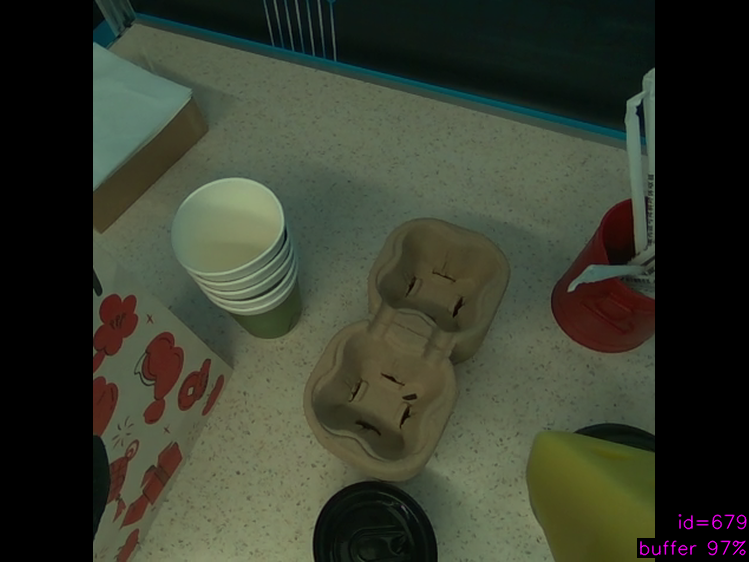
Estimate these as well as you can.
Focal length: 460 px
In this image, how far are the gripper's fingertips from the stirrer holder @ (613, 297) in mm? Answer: 354
